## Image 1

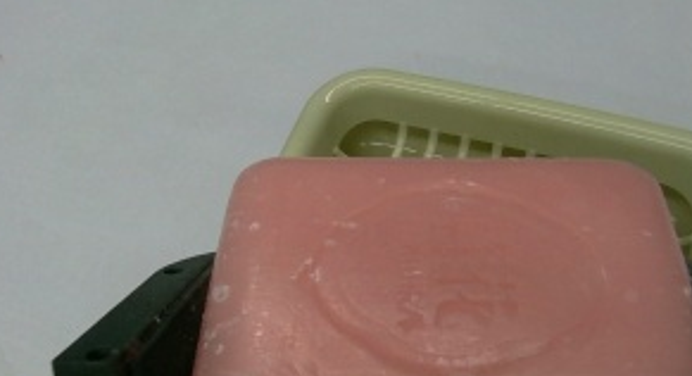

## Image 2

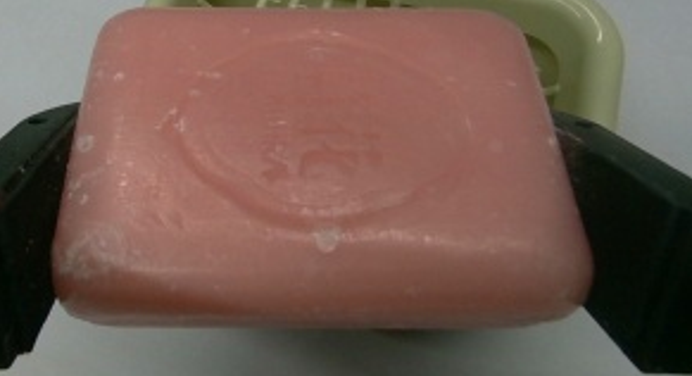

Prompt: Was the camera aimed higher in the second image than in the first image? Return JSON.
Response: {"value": "no"}

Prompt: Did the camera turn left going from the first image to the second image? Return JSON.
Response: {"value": "no"}

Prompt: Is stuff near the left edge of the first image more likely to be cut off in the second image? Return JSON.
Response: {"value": "yes"}

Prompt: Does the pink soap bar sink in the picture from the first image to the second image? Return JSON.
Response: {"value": "no"}

